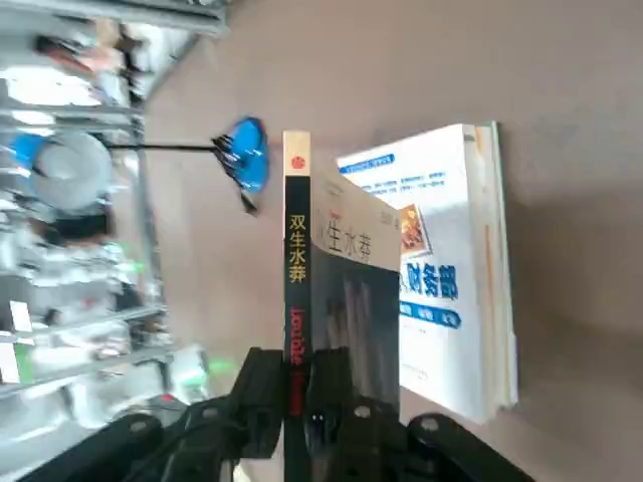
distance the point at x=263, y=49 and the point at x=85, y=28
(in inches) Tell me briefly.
Roughly 96.9in in a straight line.
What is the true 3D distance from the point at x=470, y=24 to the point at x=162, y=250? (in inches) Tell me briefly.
Around 66.9in, point to point.
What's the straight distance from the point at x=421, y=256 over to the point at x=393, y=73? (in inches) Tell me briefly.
Close to 7.8in.
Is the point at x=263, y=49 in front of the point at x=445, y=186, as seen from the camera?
no
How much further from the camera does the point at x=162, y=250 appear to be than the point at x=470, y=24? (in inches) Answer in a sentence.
Depth difference is 57.0in.
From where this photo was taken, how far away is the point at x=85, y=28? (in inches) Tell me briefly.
Depth: 94.6in.
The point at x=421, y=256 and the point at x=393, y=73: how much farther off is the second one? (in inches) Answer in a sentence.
The point at x=393, y=73 is 2.4in farther back.
